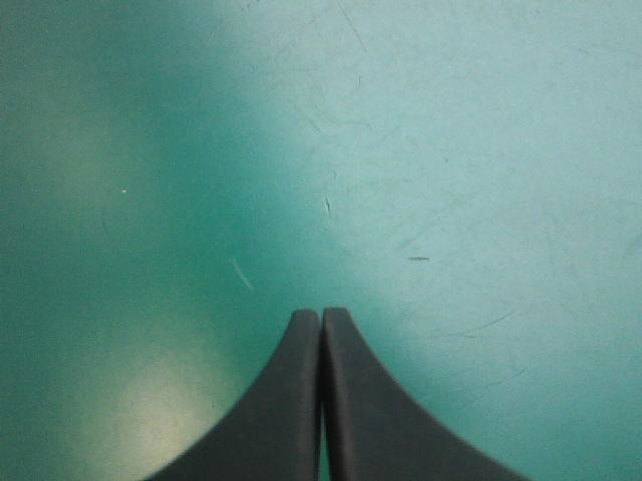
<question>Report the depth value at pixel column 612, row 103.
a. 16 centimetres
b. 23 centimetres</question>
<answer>b.</answer>
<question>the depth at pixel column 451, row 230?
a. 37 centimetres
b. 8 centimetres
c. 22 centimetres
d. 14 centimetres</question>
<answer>c.</answer>
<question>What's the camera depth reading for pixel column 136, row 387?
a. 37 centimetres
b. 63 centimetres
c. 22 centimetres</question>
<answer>c.</answer>
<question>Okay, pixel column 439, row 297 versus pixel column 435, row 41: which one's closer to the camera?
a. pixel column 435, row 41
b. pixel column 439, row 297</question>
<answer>b.</answer>
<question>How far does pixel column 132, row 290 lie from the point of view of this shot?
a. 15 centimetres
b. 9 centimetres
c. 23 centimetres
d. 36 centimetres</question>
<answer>c.</answer>
